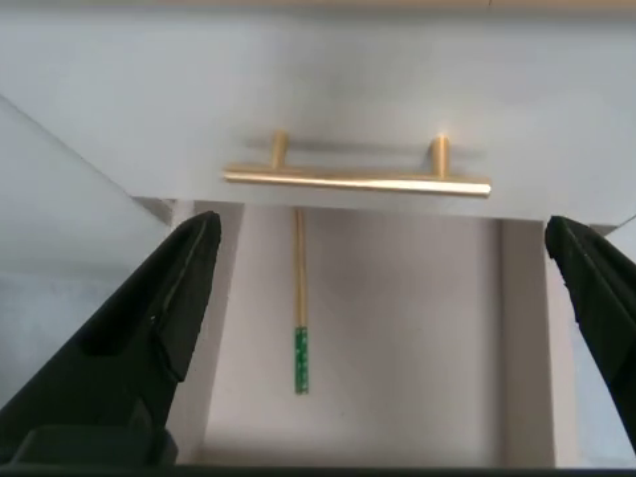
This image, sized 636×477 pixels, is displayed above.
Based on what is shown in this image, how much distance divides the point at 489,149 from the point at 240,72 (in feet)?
0.524

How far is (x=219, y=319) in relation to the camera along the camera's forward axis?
499mm

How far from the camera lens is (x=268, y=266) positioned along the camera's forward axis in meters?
0.533

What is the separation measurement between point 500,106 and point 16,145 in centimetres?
31.2

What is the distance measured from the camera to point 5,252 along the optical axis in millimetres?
578

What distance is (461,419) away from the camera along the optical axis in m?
0.449

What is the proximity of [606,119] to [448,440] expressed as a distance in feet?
1.154

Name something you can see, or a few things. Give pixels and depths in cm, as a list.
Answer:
- chopstick (301, 318): 50.6 cm
- handle (357, 182): 25.1 cm

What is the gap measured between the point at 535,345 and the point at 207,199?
0.317 m

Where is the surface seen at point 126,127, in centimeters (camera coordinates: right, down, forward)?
(-11.7, -6.8, 27.7)

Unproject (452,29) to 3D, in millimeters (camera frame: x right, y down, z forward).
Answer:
(58, -90, 182)

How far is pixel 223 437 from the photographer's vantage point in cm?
47.3

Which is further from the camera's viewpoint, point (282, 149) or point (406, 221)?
point (406, 221)

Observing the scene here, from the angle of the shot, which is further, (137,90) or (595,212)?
(595,212)

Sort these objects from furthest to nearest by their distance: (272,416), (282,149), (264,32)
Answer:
1. (272,416)
2. (282,149)
3. (264,32)

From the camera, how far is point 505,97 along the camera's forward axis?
22.2 cm

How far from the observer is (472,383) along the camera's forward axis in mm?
458

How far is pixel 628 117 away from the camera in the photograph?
0.753ft
